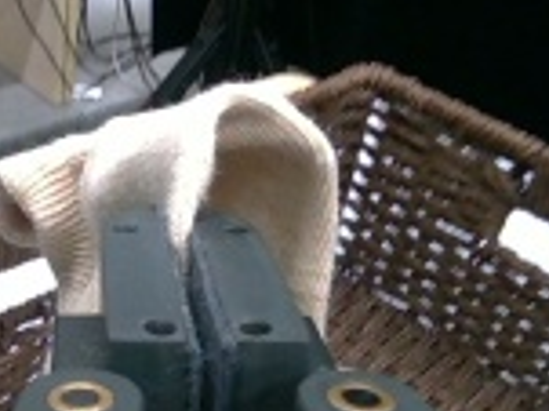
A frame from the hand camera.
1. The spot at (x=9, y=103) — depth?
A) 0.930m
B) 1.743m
B) 1.743m
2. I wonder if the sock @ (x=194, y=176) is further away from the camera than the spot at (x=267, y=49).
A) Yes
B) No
B) No
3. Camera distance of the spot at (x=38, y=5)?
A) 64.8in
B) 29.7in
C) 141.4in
A) 64.8in
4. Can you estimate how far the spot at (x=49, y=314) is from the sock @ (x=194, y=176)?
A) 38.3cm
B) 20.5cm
B) 20.5cm
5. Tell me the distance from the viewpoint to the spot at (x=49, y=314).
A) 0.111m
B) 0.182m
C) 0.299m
C) 0.299m
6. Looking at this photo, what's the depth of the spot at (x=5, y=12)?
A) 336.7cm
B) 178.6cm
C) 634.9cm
B) 178.6cm
